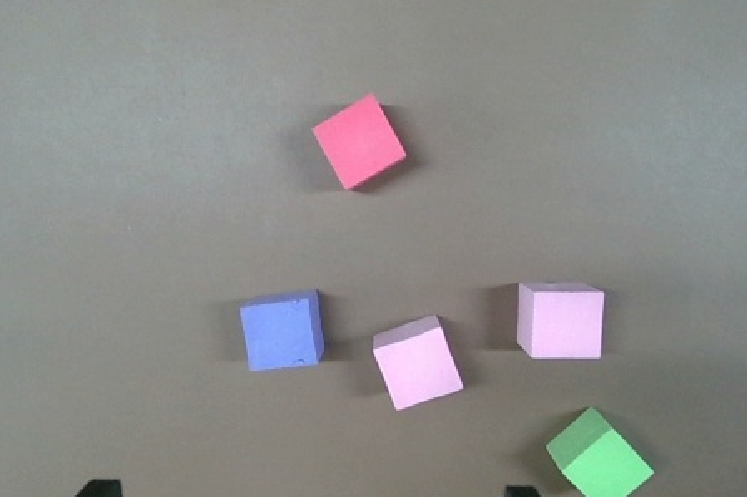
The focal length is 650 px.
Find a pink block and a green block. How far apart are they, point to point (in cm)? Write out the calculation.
Pink block: at (418, 368), depth ~ 56.8 cm
Green block: at (591, 452), depth ~ 57.1 cm
Offset in the image plane ~ 17.2 cm
Depth offset = 57.1 - 56.8 = 0.3 cm
Distance = sqrt(offset in the image plane**2 + depth offset**2) = sqrt(17.2**2 + 0.3**2) = 17.2 cm
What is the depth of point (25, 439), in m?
0.654
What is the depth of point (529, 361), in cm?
62.3
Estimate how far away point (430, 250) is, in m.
0.612
